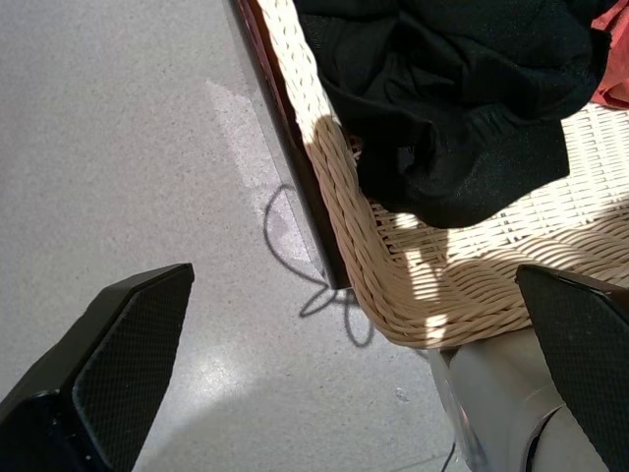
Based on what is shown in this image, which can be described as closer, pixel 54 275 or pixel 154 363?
pixel 154 363

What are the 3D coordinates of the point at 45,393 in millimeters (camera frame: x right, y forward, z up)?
(-41, 59, -24)

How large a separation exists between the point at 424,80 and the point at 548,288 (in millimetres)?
158

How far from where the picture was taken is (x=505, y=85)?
0.663 ft

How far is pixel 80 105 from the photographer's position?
637 millimetres

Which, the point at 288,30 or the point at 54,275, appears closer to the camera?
the point at 288,30

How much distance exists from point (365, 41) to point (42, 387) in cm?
21.1

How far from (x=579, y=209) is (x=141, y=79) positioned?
631 millimetres

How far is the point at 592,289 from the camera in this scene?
7.8 cm

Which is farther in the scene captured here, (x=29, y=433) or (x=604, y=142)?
(x=604, y=142)

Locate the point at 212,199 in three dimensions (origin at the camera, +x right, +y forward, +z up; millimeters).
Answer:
(-160, 622, 65)

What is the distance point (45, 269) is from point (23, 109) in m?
0.278

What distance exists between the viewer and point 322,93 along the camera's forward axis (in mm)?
198

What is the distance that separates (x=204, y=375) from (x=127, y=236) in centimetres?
27.0

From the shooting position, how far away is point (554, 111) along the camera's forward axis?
0.215 meters

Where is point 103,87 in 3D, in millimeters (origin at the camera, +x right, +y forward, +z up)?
(-343, 628, 251)

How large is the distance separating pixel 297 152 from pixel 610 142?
21.2 cm

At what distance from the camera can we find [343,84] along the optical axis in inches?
8.34

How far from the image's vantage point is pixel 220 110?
607 millimetres

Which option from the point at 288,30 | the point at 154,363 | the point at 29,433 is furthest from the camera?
the point at 288,30

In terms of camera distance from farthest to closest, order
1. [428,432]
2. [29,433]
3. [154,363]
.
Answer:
[428,432], [154,363], [29,433]

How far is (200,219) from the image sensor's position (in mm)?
628

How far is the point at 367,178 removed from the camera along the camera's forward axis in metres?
0.240
